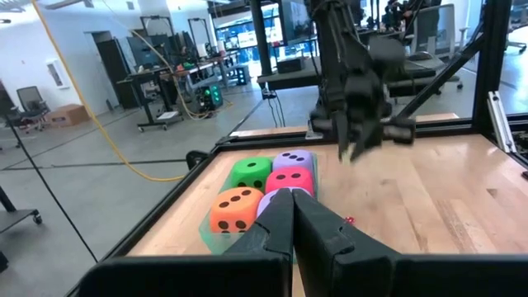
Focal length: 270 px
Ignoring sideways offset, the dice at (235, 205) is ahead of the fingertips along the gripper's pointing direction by 10.7 inches.
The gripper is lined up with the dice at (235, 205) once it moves 2.3 inches to the left and 6.6 inches down.
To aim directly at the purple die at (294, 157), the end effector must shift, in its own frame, down.
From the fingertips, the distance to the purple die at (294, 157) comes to 17.6 inches.
